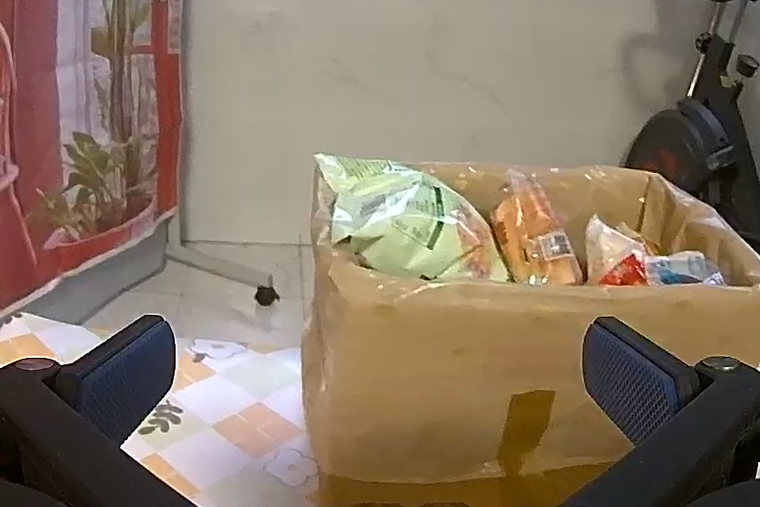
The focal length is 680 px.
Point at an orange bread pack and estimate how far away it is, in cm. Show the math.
Pixel: (536, 231)
Endpoints: (500, 245), (559, 220)
Size in the image = √((559 − 500)² + (245 − 220)²) = 64 px
Physical size ≈ 4.2 cm
Depth = focal length × physical size / size in the image = 680 × 4.2 / 64 = 44.6 cm
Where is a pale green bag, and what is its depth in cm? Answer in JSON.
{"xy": [408, 221], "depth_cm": 40.2}
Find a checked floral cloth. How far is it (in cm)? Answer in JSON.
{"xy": [216, 415], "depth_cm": 54.0}
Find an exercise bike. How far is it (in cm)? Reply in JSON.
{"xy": [728, 92], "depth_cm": 137.4}
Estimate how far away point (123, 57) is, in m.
1.276
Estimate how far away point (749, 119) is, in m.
1.646
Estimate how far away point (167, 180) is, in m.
1.482
